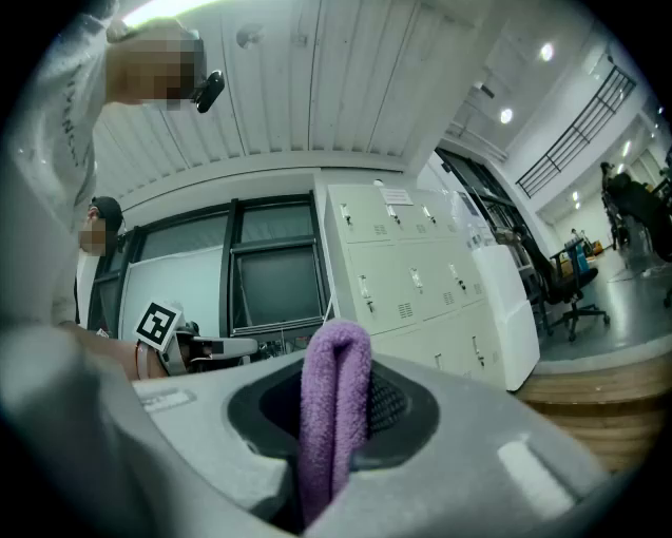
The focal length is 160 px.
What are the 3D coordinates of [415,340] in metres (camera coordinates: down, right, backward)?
(0.324, 0.359, -0.643)

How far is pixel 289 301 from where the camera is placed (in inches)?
55.87

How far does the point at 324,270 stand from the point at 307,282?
203mm

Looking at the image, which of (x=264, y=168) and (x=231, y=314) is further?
(x=264, y=168)

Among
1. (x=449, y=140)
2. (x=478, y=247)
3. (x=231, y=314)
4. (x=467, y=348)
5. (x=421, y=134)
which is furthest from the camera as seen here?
(x=449, y=140)

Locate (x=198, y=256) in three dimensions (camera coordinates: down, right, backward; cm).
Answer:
(-13.3, -149.0, -141.8)

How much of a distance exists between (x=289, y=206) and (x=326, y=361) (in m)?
2.122

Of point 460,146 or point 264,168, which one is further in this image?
point 460,146

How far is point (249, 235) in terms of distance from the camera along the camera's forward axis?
170.3 centimetres

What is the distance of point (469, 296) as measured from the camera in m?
0.769

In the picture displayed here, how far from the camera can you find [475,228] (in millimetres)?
1019

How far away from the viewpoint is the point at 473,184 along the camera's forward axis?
304.3cm

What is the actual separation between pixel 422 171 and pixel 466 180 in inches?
81.74

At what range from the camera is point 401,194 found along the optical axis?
3.291 ft

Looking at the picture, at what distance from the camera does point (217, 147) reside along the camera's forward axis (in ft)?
4.137

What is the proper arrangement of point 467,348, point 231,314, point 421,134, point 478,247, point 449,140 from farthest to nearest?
point 449,140
point 421,134
point 231,314
point 478,247
point 467,348

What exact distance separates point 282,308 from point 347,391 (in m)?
1.443

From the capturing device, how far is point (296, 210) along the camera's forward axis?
1.908 m

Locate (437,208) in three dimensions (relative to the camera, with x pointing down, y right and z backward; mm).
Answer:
(-452, 750, -1021)

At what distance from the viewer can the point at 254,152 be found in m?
1.484

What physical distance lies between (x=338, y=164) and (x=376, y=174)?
507 millimetres

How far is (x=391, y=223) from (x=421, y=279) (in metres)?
0.364

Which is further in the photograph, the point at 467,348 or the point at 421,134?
the point at 421,134
